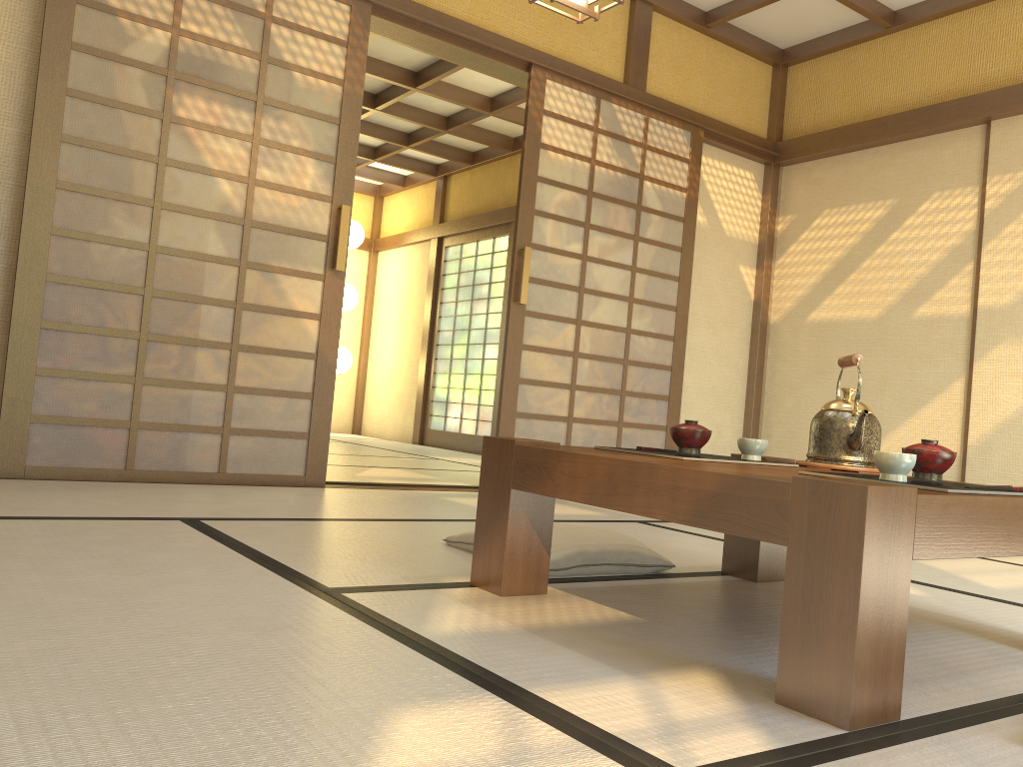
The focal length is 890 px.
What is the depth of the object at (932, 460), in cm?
177.0
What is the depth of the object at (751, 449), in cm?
218.5
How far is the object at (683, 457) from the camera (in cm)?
216.1
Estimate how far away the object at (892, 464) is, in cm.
164.6
